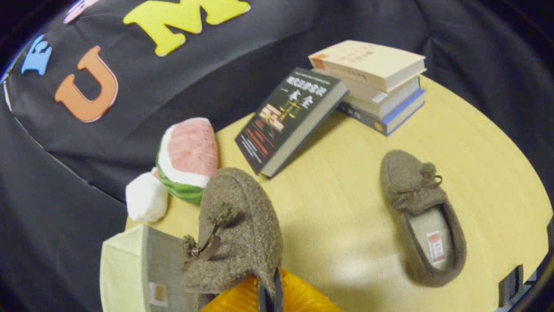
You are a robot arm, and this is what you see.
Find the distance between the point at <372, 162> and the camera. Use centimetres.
About 34.4 centimetres.
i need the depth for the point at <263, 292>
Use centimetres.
The point at <263, 292> sits about 8.6 centimetres away.
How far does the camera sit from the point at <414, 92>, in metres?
That's 0.342 metres.
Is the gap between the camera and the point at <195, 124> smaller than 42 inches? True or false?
True.
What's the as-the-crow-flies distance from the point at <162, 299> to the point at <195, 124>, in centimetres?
roughly 49.5 centimetres
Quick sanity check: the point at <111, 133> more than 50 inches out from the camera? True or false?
False.
